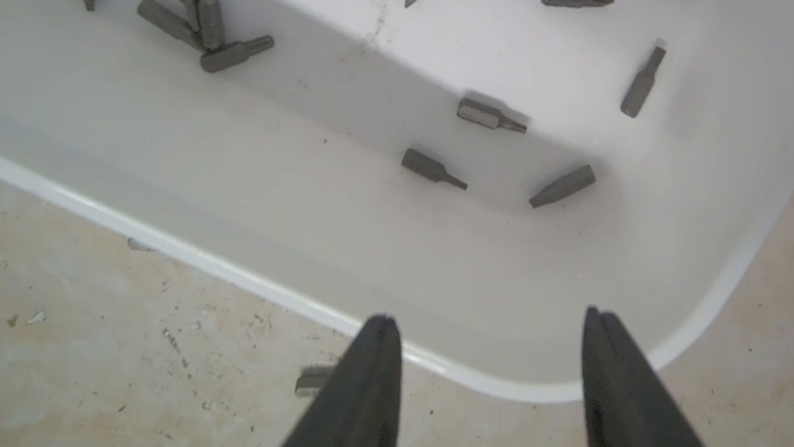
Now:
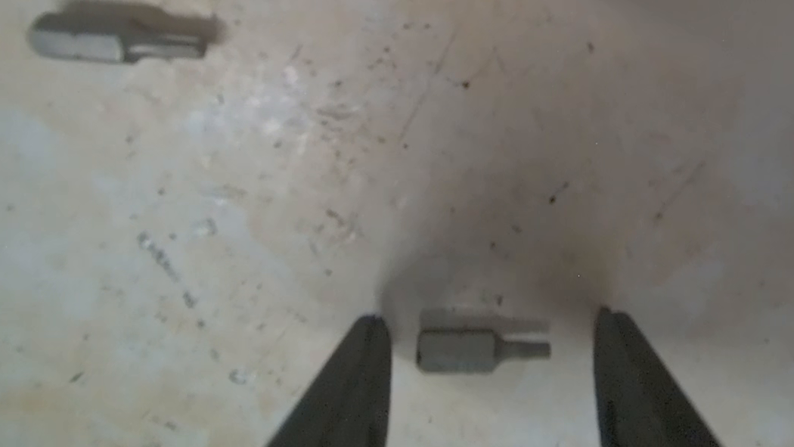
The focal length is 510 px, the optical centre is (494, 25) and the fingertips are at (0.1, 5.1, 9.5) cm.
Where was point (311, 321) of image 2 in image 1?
[245, 372]
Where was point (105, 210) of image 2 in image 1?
[148, 318]
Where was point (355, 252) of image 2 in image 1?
[268, 336]
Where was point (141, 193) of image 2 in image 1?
[166, 308]
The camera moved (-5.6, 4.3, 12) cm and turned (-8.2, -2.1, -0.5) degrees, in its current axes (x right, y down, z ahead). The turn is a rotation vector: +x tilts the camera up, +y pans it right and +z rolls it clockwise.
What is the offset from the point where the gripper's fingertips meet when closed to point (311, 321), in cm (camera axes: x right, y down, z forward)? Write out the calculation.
In image 1: (245, 372)
Lens distortion: small, but non-square pixels can throw off triangulation
Depth by eye ≈ 9.7 cm
Right of the camera ≈ -3.5 cm
Down from the camera ≈ 5.2 cm
Offset = (right, down, depth) - fingertips = (-3.5, 5.2, 9.7) - (0.1, 5.1, 9.5) = (-3.6, 0.1, 0.2) cm
Between the fingers? maybe
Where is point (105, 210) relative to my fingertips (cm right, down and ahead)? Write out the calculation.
In image 1: (148, 318)
Lens distortion: small, but non-square pixels can throw off triangulation
Depth by eye ≈ 9.2 cm
Right of the camera ≈ -7.0 cm
Down from the camera ≈ 3.1 cm
Offset = (right, down, depth) - fingertips = (-7.0, 3.1, 9.2) - (0.1, 5.1, 9.5) = (-7.1, -2.0, -0.3) cm
Between the fingers? no
